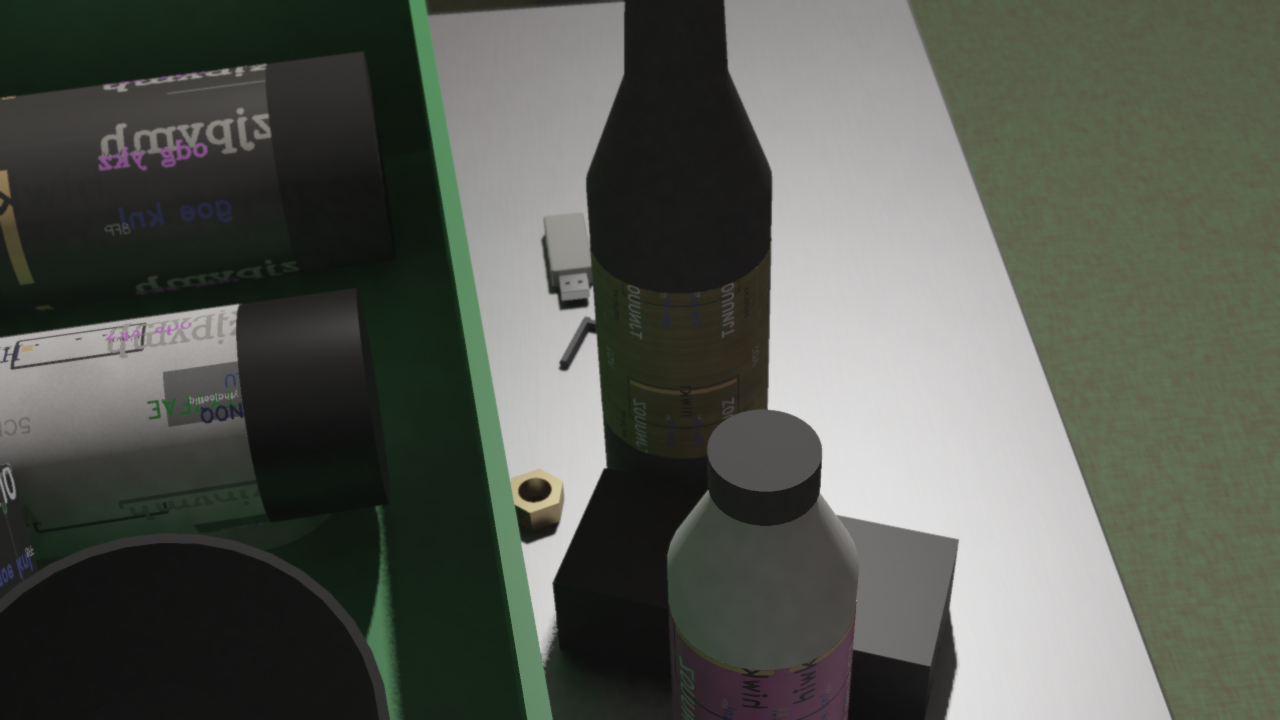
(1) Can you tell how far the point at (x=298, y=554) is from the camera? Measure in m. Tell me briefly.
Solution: 0.605 meters.
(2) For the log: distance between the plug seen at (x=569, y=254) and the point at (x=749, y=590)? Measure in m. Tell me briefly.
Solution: Straight line: 0.298 meters.
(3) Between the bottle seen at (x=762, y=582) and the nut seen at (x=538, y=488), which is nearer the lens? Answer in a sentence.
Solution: The bottle is closer to the camera.
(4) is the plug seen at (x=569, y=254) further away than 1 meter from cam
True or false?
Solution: False.
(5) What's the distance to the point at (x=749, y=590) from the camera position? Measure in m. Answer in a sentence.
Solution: The depth is 0.444 meters.
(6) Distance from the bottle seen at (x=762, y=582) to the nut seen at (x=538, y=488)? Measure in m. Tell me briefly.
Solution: About 0.194 meters.
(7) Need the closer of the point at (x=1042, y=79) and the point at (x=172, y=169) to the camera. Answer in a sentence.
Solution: I'd say the point at (x=172, y=169).
